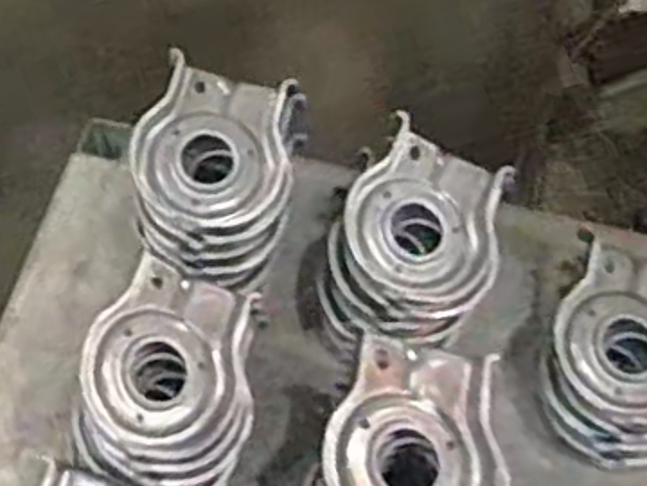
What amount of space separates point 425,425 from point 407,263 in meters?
0.129

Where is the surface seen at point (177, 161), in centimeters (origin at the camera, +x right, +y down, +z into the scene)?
(-10.2, -5.7, 69.3)

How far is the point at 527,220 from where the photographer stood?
0.857m

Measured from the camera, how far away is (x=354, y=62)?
6.706ft

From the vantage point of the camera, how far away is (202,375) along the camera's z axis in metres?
0.655

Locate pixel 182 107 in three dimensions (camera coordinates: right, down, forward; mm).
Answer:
(-100, -96, 703)

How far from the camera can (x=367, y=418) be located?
615mm

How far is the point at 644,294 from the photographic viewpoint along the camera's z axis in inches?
29.21

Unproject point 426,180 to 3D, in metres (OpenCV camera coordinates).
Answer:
(0.071, -0.046, 0.742)

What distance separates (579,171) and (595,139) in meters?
0.052

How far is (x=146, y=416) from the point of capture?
0.634 meters

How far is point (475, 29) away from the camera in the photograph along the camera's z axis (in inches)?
75.20

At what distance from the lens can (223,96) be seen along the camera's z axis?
2.367ft

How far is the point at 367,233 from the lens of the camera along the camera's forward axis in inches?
28.09
